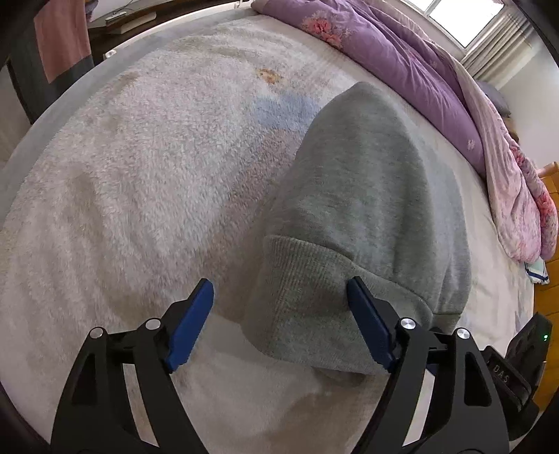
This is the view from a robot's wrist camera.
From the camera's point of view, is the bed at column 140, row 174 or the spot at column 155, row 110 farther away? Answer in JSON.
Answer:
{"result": "spot at column 155, row 110"}
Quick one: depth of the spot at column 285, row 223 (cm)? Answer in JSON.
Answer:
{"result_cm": 11.2}
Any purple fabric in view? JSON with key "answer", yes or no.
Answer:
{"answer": "yes"}
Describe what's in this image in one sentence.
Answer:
A black gripper with blue fingertips is over a bundled grey cloth item on a light, fuzzy surface, with purple and pink patterned fabric along the far edge.
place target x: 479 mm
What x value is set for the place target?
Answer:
The place target x is set to 479 mm.
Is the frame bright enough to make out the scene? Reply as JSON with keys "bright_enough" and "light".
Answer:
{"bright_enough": true, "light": "daylight-like, brightest at the top right"}
